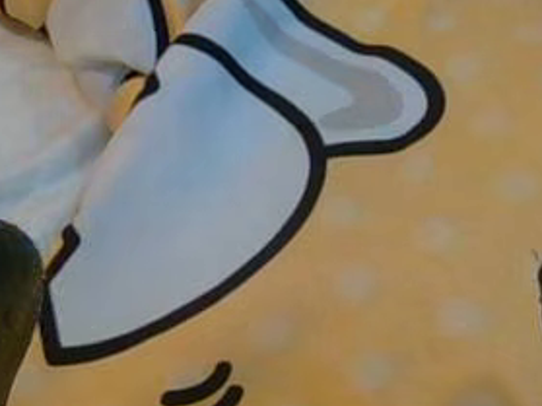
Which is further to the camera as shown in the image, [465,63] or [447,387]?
[465,63]

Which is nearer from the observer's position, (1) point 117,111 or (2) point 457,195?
(2) point 457,195

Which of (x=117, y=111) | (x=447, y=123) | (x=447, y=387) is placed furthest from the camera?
(x=117, y=111)

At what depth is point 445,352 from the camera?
0.215 m

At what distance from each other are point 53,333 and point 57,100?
0.153 meters

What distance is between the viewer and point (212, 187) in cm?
26.0

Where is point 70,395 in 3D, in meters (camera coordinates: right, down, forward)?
(-0.061, 0.059, 0.237)

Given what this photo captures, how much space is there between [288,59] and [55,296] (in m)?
0.117

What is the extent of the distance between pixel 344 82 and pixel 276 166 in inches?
1.61

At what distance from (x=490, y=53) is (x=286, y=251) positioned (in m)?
0.100

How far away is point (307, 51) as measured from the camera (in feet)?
0.940

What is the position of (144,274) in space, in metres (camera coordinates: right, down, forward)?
(-0.040, 0.023, 0.249)

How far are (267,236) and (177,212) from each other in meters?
0.032

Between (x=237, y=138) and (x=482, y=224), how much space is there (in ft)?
0.281

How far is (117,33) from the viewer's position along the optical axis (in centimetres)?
31.5

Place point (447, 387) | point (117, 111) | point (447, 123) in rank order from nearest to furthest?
point (447, 387) < point (447, 123) < point (117, 111)

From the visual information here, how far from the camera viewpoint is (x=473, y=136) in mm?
250

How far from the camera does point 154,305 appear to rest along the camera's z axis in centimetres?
24.3

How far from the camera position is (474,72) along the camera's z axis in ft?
0.874

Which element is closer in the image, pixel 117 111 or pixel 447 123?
pixel 447 123

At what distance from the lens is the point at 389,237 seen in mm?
236

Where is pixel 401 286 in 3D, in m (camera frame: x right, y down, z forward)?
(0.036, 0.024, 0.227)

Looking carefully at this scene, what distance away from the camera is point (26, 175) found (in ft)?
1.093
